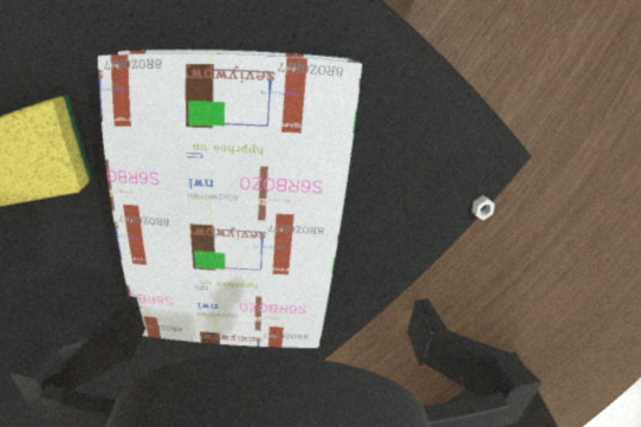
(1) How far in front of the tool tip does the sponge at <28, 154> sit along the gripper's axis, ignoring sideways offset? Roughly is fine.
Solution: about 0.11 meters
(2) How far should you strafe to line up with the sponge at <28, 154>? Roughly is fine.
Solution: 0.18 meters to the left
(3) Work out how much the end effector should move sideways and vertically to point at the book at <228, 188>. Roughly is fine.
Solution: 0.03 meters to the left, 0.01 meters up
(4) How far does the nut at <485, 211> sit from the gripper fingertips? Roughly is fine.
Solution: about 0.23 meters
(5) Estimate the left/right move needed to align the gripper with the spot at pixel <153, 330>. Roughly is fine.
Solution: 0.11 meters to the left
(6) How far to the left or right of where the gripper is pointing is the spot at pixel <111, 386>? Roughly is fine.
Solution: 0.21 meters to the left
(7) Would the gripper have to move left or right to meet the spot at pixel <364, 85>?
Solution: right
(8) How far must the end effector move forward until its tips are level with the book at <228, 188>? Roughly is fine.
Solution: about 0.11 meters
